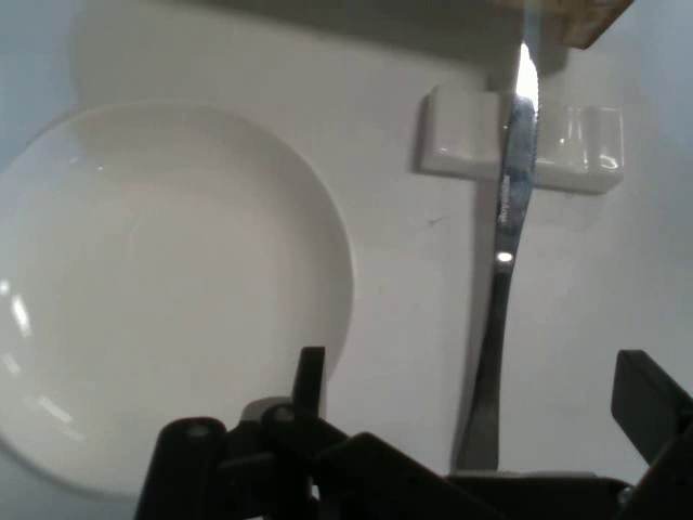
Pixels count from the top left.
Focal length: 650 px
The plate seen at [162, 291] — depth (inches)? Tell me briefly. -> 12.4 inches or so.
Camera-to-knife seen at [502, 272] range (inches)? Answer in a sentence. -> I'd say 13.1 inches.
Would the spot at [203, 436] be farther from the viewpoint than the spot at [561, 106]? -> No
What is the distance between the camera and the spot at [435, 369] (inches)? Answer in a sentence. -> I'd say 12.8 inches.
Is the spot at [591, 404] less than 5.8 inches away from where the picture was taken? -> No
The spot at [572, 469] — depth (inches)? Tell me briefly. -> Maybe 12.7 inches.
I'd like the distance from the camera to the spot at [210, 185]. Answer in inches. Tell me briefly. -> About 12.9 inches from the camera.
